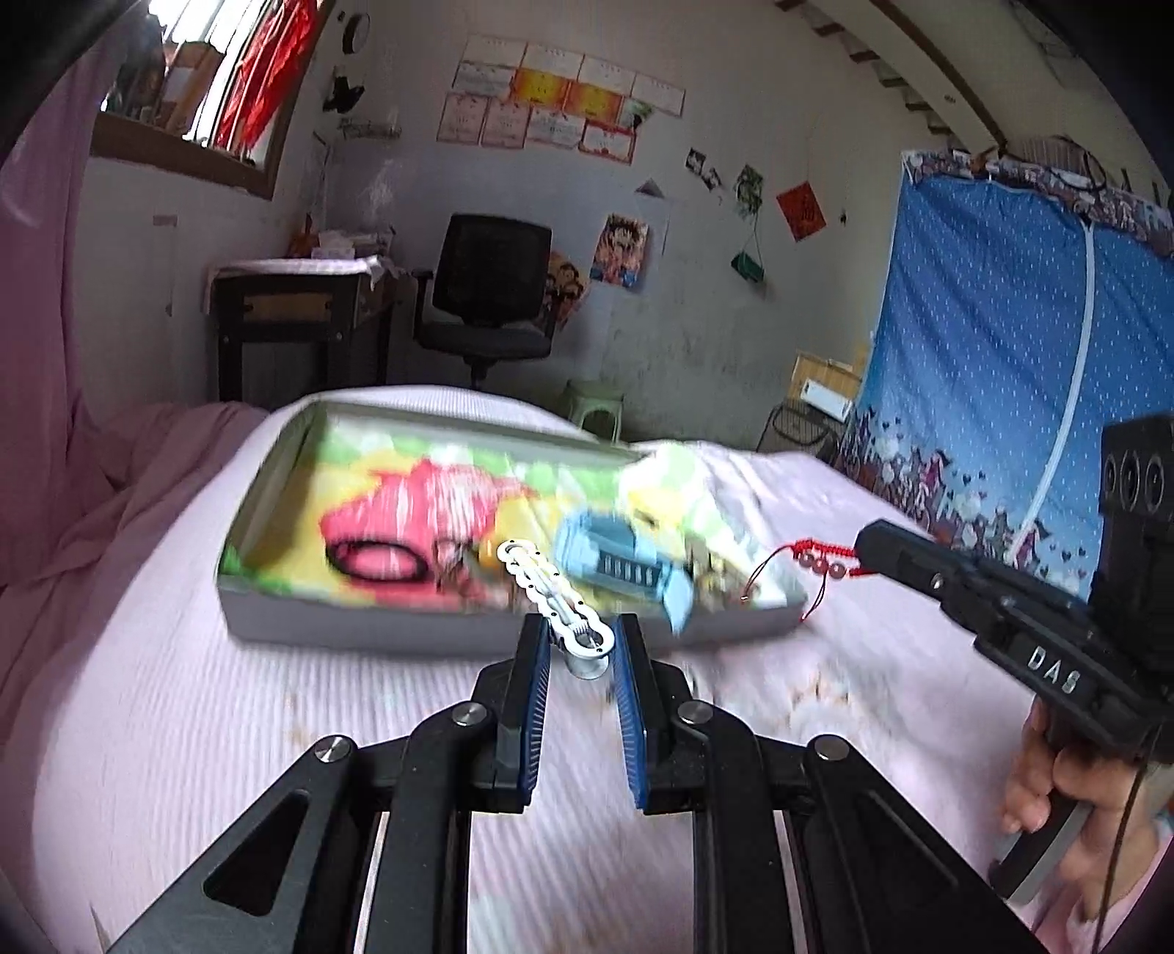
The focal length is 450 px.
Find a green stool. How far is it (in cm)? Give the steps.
Pixel: (585, 398)
Opposite edges: (564, 395), (620, 417)
Apparent span = sqrt((620 - 564)^2 + (417 - 395)^2) = 60 px
Actual span: about 26.4 cm
Depth = focal length * actual span / apparent span = 450 * 26.4 / 60 = 198.0 cm
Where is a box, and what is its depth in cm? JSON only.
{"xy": [344, 465], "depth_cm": 30.7}
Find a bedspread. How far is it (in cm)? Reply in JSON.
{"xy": [601, 866], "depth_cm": 11.5}
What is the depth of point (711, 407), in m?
2.58
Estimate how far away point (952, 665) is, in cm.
28.7
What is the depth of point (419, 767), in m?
0.06
